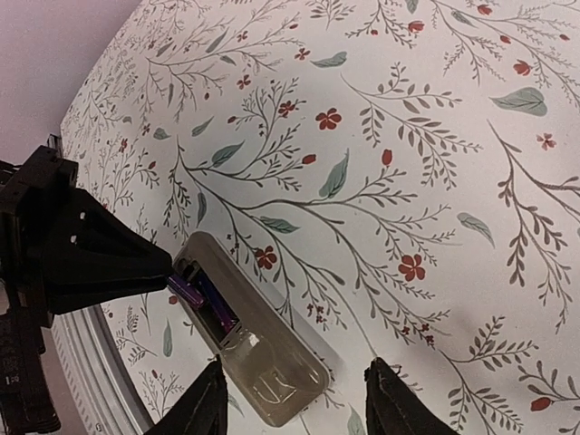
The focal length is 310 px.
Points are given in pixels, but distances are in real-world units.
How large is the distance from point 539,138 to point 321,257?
5.54 inches

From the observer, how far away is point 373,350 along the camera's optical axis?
14.6 centimetres

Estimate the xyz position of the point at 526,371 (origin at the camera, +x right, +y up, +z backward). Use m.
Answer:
(0.113, -0.075, -0.105)

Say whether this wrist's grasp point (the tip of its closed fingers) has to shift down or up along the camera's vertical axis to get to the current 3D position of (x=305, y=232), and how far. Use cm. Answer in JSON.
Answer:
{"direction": "up", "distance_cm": 4.2}

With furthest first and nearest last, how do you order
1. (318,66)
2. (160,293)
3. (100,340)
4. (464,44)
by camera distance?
(100,340), (160,293), (318,66), (464,44)

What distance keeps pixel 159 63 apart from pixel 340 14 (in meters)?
0.236

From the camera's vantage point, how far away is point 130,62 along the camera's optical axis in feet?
1.254

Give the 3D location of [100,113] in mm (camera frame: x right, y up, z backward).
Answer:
(-290, 154, -390)

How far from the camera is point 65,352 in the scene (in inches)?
12.00

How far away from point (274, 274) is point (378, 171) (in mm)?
86

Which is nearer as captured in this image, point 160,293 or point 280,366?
point 280,366

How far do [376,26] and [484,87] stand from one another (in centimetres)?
9.1

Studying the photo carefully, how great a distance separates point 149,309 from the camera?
0.235m

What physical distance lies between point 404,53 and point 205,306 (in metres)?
0.206

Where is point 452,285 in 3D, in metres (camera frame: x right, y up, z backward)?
(0.079, -0.034, -0.135)

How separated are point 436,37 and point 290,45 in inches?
4.50

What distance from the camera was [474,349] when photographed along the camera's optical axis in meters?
0.122

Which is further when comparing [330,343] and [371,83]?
[371,83]

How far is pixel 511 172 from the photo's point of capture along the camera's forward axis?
0.130 metres

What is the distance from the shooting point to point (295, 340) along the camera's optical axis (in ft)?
0.530

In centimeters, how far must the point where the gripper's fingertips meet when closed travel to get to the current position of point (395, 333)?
7.2

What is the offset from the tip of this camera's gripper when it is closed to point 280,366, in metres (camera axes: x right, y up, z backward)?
(-0.007, -0.026, -0.055)

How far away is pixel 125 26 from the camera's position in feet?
1.522

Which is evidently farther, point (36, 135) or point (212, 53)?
point (36, 135)

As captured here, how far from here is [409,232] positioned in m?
0.151

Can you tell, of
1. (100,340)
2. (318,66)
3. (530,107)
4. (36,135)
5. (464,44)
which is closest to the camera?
(530,107)

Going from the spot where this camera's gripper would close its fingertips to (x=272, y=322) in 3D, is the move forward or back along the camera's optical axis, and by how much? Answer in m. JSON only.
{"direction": "forward", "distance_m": 0.070}
